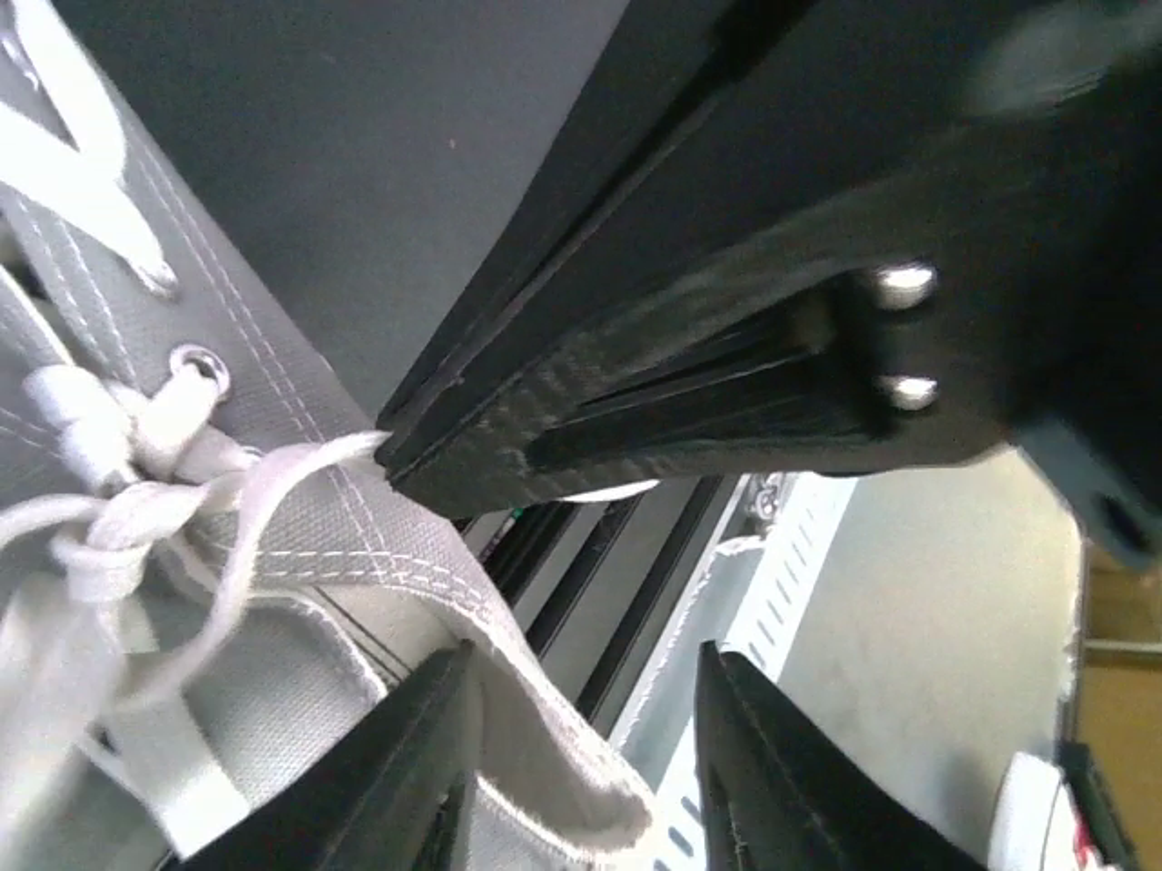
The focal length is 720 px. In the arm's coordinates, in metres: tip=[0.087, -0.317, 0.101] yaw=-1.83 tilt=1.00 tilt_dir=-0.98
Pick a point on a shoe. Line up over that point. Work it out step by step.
Shoe: pixel (1039, 826)
Spot straight below the gripper: (396, 665)
Offset right in the image ≈ 0.415 m
Offset up in the image ≈ -0.105 m
Image right, in the arm's axes = (cos(yaw), sin(yaw)) = (cos(-1.83), sin(-1.83)) = (-0.256, -0.967)
Image up, in the arm's axes = (-sin(yaw), cos(yaw)) = (0.967, -0.256)
Move = offset right × image right + offset up × image up = 0.415 × (-0.256, -0.967) + (-0.105) × (0.967, -0.256) = (-0.208, -0.374) m
Goal = tip + move = (0.087, -0.317) + (-0.208, -0.374) = (-0.121, -0.691) m
Distance to move = √((-0.208)² + (-0.374)²) = 0.428 m
Lined up before the move (within 0.02 m)? 0.428 ≥ 0.02, so no
